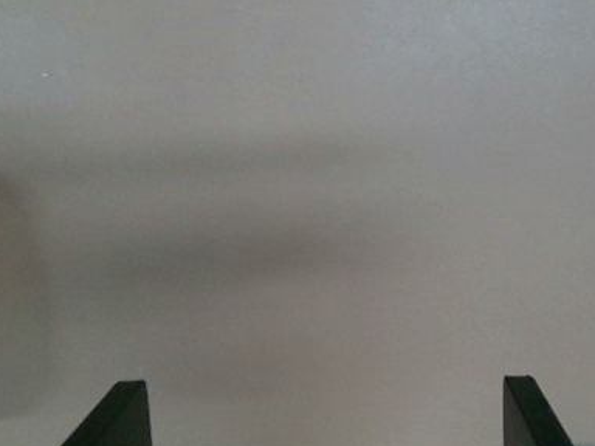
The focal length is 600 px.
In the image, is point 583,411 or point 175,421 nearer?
point 583,411

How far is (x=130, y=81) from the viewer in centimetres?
56.1

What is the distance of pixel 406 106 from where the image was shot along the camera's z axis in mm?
534

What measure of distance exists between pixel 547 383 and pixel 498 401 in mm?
52

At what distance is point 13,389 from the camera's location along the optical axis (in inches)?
25.82

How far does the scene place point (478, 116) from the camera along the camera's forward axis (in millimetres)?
527

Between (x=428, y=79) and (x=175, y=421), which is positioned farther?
(x=175, y=421)

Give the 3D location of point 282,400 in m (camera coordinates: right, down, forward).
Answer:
(-0.013, 0.177, 0.623)

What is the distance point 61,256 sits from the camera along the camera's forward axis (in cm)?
61.3

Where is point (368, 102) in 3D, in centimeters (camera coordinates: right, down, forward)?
(6.5, -11.0, 53.8)

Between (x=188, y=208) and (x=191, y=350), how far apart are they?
0.476ft

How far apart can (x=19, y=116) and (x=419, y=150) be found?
14.73 inches

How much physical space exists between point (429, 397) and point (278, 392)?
0.498ft

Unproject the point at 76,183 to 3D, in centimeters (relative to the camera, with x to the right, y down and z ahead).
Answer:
(-20.7, -3.9, 59.2)

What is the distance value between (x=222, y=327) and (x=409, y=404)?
202 millimetres

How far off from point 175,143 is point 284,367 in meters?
0.244

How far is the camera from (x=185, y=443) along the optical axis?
2.128 feet

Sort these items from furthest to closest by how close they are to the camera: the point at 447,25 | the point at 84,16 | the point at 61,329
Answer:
the point at 61,329, the point at 84,16, the point at 447,25

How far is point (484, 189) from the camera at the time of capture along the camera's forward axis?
21.41 inches

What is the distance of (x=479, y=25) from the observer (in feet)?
1.663

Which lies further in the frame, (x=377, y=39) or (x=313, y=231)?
(x=313, y=231)

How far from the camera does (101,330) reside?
2.060 ft

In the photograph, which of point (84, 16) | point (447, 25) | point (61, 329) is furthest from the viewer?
point (61, 329)
